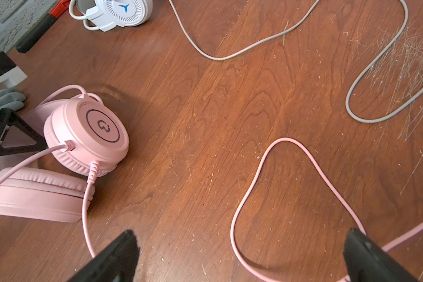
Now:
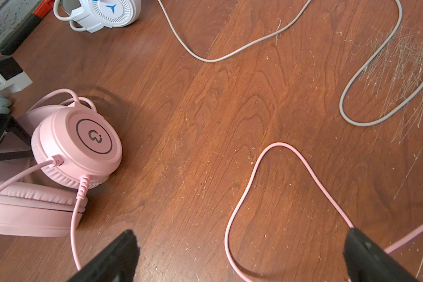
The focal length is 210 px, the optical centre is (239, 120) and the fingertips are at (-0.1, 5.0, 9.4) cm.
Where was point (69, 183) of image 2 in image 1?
[80, 168]
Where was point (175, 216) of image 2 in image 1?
[182, 208]
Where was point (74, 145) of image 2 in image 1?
[85, 132]
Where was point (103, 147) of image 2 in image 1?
[111, 136]
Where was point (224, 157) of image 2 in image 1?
[231, 151]
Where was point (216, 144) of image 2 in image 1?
[223, 139]
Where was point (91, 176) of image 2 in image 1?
[100, 162]
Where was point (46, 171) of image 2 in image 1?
[58, 156]
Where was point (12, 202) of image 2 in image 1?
[24, 185]
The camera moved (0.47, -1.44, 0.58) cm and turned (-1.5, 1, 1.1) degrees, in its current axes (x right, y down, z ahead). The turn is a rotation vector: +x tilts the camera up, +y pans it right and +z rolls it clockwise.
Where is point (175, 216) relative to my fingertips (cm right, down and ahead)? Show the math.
In image 1: (182, 208)
Lens distortion: small
With the camera's turn undone = (182, 208) rotated by (1.5, -1, -1.1) degrees = (180, 203)
Disparity in y = 203 − 216 = -13 px
Pixels from centre = 203 − 120 = 83 px
Depth = (focal length × move down − pixels from centre × move ahead) ÷ disparity = (210 × (-1.44) − 83 × 0.58) ÷ (-13) = (-302.4 − 48.14) ÷ (-13) = -350.54 ÷ (-13) = 27.0 cm
Right of the camera ≈ -8.1 cm
Down from the camera ≈ 11.5 cm
From the fingertips = (right, down, depth) − fingertips = (-8.1, 11.5, 27.0) − (-0.1, 5.0, 9.4) = (-8.0, 6.5, 17.6) cm
If I closed now, would that point be between the fingertips? no
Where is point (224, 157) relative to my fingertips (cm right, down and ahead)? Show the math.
In image 1: (231, 151)
Lens distortion: small
With the camera's turn undone = (231, 151) rotated by (1.5, -1, -1.1) degrees = (228, 146)
Disparity in y = 146 − 157 = -11 px
Pixels from centre = 146 − 120 = 26 px
Depth = (focal length × move down − pixels from centre × move ahead) ÷ disparity = (210 × (-1.44) − 26 × 0.58) ÷ (-11) = (-302.4 − 15.08) ÷ (-11) = -317.48 ÷ (-11) = 28.9 cm
Right of the camera ≈ -2.0 cm
Down from the camera ≈ 4.7 cm
From the fingertips = (right, down, depth) − fingertips = (-2.0, 4.7, 28.9) − (-0.1, 5.0, 9.4) = (-1.9, -0.3, 19.5) cm
If I closed now, would that point be between the fingertips? no
